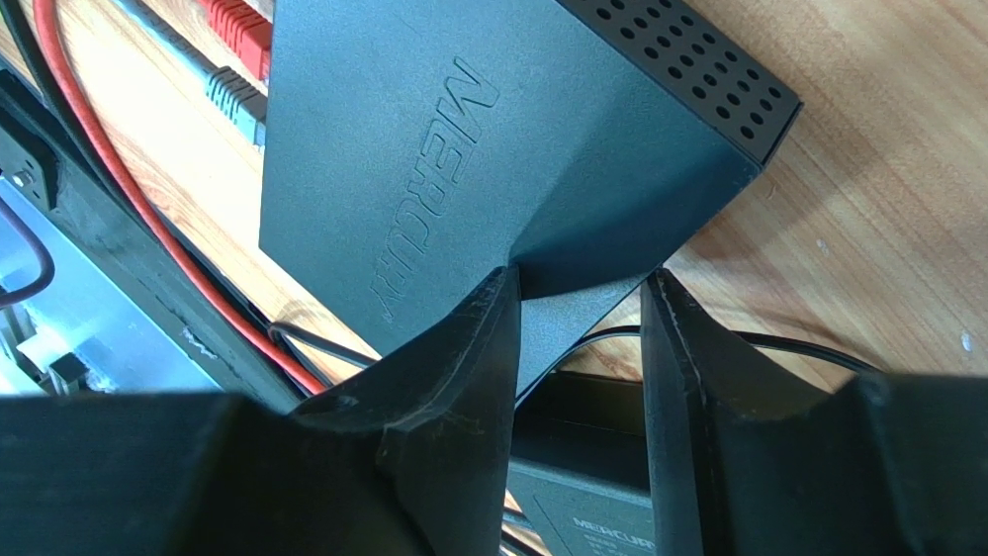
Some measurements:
The arm's lateral step to align the jaws with the red plug is 4 in to the left.
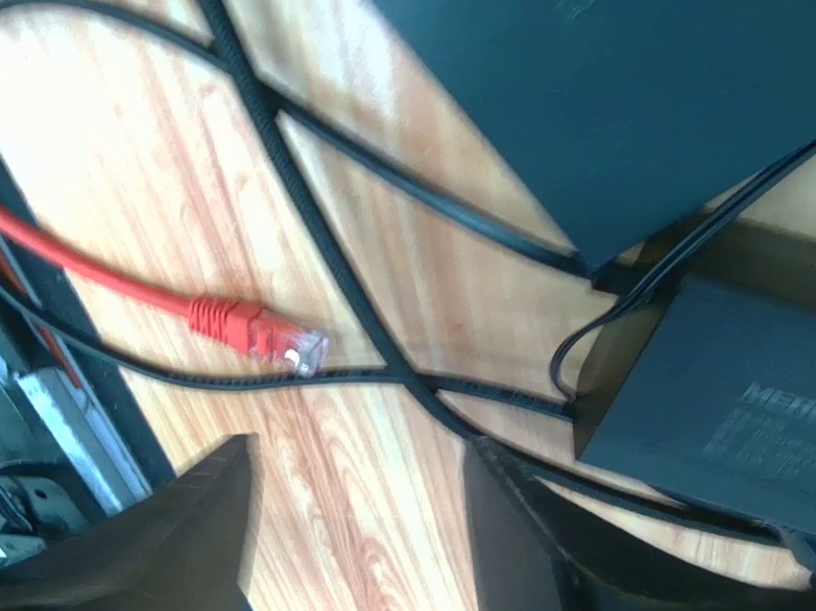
The arm's lateral step to align the jaws with the power adapter is 4 in to the right.
